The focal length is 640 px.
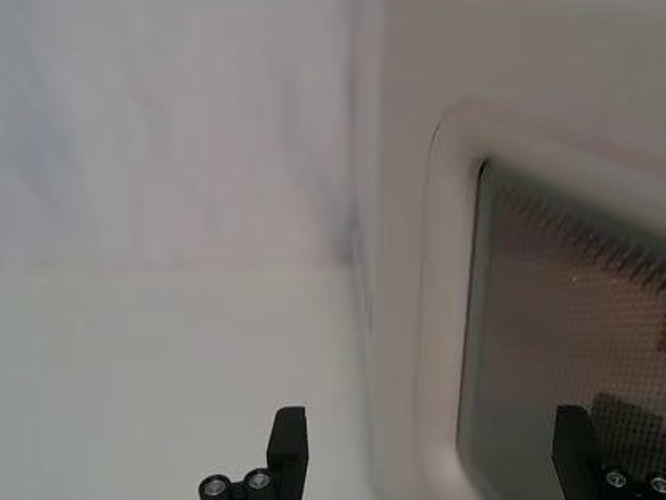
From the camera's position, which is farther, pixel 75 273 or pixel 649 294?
pixel 75 273

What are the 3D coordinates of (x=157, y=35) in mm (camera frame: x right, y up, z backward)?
(-139, 171, -510)

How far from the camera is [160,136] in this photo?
0.55m

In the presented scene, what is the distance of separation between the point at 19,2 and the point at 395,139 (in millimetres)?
401

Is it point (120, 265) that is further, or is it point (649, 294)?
point (120, 265)

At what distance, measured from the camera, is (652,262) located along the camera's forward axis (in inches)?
5.76

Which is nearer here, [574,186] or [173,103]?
[574,186]

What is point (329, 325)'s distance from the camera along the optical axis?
49.9cm

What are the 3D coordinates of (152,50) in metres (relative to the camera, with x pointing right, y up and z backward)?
(-0.144, 0.161, -0.515)

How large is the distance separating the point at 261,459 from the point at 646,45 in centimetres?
31.0

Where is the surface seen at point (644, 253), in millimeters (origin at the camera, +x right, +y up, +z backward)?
(76, -1, -148)

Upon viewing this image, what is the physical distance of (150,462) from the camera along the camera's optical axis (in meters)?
0.37

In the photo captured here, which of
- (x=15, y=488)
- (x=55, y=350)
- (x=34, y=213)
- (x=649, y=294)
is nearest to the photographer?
(x=649, y=294)

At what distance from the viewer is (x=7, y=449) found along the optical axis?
378 millimetres

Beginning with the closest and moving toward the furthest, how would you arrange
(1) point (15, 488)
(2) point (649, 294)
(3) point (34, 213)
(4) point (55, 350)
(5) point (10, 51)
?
1. (2) point (649, 294)
2. (1) point (15, 488)
3. (4) point (55, 350)
4. (5) point (10, 51)
5. (3) point (34, 213)

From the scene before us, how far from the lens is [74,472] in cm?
36.2

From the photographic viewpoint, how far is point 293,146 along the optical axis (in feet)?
1.81

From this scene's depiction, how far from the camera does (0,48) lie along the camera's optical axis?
0.51 meters

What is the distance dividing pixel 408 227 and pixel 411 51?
0.07 metres

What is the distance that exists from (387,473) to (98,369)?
0.758 feet

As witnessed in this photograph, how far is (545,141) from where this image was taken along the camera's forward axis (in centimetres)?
16.4

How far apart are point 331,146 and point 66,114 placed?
0.22 metres

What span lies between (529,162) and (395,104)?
71mm
